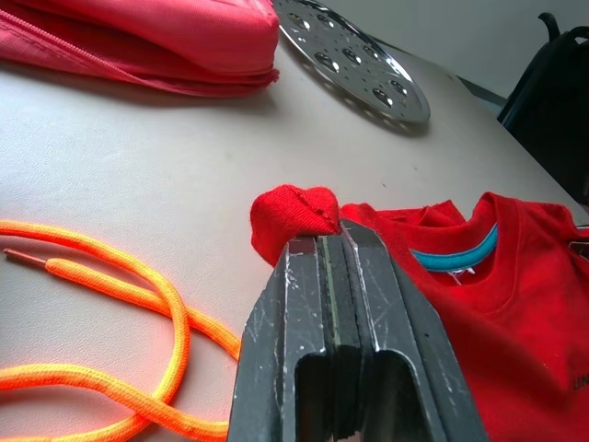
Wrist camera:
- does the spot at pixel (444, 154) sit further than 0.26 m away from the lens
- yep
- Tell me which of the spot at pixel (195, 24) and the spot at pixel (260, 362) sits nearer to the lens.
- the spot at pixel (260, 362)
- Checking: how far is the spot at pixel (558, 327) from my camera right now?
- 0.189 m
